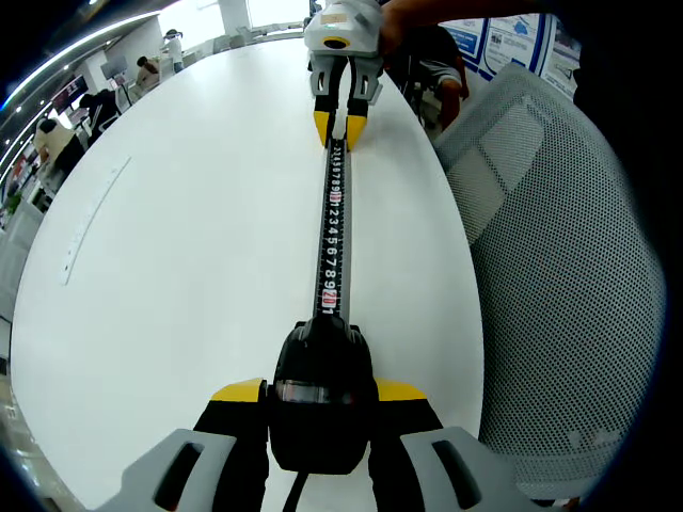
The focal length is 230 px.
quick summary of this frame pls Two yellow-tipped grippers are stretching a black tape measure over a white table in an office, with a grey mesh chair on the right and people in the background.
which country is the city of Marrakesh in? Marrakesh is in Morocco.
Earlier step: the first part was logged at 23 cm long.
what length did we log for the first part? The first part was logged at 23 cm.
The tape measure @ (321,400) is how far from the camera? 7.5 cm
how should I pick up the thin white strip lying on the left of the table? Lift one edge gently and grip it lightly, since it's thin and lies flat on the table.
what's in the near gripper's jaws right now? A black tape measure case
